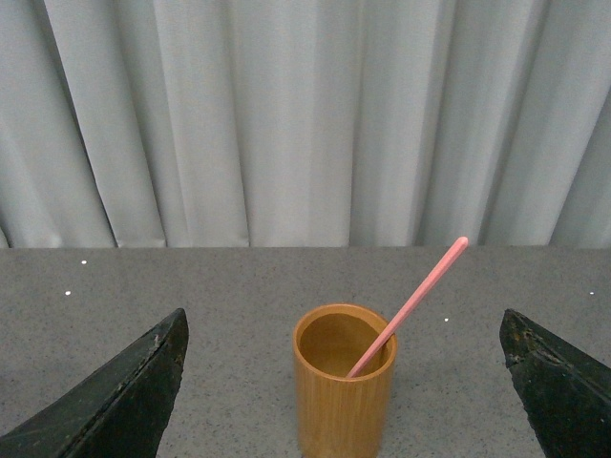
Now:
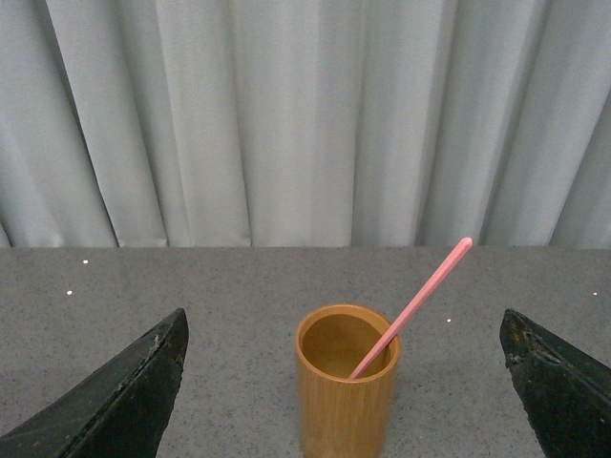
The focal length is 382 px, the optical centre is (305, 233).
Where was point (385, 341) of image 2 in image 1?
[382, 339]
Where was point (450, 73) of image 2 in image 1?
[447, 74]
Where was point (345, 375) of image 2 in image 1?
[342, 374]
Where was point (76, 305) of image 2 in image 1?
[75, 306]
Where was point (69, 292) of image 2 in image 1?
[67, 292]
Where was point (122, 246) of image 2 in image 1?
[121, 247]
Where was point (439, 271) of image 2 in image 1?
[435, 270]
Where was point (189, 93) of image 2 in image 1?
[187, 94]
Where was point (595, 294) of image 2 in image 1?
[591, 293]
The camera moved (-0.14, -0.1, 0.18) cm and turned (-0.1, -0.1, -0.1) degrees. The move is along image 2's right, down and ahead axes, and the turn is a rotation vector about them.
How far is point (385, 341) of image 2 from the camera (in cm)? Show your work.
In image 1: (382, 339)
Lens distortion: small
Without the rotation = (382, 339) rotated by (0.1, 0.1, 0.1) degrees = (382, 338)
Disparity in x = 382 - 385 = -3 px, too small to triangulate
Estimated depth ≈ 29.9 cm
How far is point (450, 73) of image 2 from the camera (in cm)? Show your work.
In image 1: (447, 74)
Lens distortion: small
Without the rotation = (447, 74) rotated by (0.1, 0.1, 0.1) degrees = (448, 73)
Disparity in x = 448 - 450 = -2 px, too small to triangulate
Estimated depth ≈ 55.5 cm
